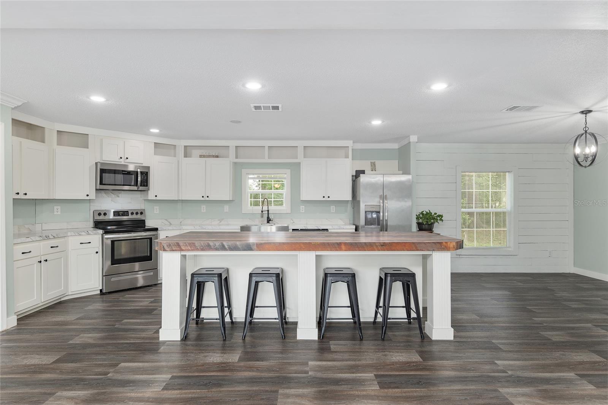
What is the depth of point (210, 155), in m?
5.850
